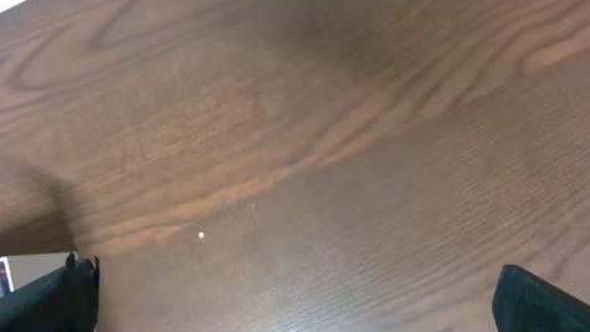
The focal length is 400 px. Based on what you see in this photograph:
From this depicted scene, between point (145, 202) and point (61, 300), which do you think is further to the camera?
point (145, 202)

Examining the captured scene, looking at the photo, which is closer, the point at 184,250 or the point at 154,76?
the point at 184,250

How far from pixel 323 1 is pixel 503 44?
19.3 centimetres

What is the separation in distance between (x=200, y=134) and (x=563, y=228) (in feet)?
1.187

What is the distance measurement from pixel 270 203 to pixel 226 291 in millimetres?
96

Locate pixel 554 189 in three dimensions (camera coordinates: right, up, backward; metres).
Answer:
(0.240, -0.022, -0.372)

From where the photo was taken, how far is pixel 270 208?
40.8 centimetres

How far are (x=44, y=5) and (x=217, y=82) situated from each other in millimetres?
258

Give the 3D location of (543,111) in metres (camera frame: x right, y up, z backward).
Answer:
(0.240, 0.053, -0.385)

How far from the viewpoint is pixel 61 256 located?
0.408 meters

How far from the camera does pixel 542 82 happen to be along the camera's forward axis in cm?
38.9

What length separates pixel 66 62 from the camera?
471 millimetres

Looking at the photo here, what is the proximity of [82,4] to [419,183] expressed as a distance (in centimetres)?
44.6

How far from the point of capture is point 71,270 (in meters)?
0.087

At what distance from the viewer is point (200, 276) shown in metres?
0.406

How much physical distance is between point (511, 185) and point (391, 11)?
0.214 metres

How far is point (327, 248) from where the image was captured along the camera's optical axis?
39.3cm

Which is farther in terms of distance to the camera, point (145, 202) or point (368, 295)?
point (145, 202)

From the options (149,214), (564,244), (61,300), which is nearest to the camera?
(61,300)

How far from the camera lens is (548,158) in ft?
1.237

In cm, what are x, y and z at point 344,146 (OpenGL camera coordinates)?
(5.0, 2.0, -40.7)

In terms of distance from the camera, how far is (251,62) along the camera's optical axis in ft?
1.434

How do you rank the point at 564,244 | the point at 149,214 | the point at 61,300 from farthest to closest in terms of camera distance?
the point at 149,214 → the point at 564,244 → the point at 61,300
